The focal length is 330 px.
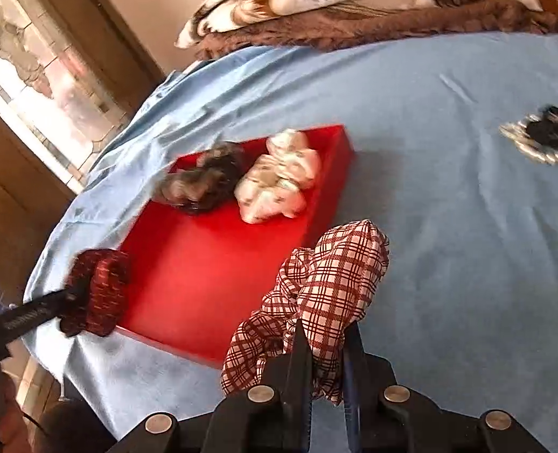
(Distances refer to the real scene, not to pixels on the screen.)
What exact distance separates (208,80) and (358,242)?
680 mm

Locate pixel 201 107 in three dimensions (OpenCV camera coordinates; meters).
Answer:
(-0.150, -0.222, 0.584)

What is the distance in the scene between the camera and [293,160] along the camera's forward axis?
0.30m

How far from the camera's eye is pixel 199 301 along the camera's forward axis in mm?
284

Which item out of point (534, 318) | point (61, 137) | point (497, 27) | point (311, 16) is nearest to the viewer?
point (534, 318)

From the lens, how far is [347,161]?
30.7 cm

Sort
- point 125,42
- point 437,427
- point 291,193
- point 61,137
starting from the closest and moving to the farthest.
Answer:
point 437,427 → point 291,193 → point 61,137 → point 125,42

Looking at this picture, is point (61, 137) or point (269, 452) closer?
point (269, 452)

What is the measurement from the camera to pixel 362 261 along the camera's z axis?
0.10m

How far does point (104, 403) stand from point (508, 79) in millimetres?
564

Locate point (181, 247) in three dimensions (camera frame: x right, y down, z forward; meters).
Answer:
(-0.106, 0.021, 0.345)

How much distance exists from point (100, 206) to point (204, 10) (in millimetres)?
543

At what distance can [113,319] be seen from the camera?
230 millimetres

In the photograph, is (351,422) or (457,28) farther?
(457,28)

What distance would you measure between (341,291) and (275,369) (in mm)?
32

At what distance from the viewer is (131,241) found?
0.36 metres

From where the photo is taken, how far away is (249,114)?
0.48m

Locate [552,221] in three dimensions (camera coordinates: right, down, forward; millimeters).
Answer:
(194, -6, 176)

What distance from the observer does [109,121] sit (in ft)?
3.56

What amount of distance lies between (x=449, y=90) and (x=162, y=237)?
374 millimetres

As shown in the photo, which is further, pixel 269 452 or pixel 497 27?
pixel 497 27

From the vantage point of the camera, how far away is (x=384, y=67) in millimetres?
411

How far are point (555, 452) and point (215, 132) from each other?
21.17 inches
